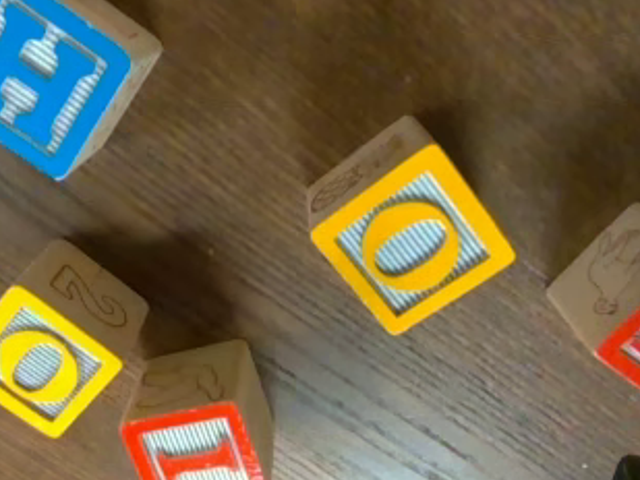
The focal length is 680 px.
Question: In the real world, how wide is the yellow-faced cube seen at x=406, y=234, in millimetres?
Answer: 29 millimetres.

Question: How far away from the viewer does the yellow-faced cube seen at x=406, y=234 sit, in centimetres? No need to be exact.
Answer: 13 centimetres.

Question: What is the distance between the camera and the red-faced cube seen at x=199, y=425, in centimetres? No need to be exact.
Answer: 16 centimetres.

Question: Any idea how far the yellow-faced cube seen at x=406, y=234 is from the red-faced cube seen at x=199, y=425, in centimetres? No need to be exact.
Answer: 6 centimetres.

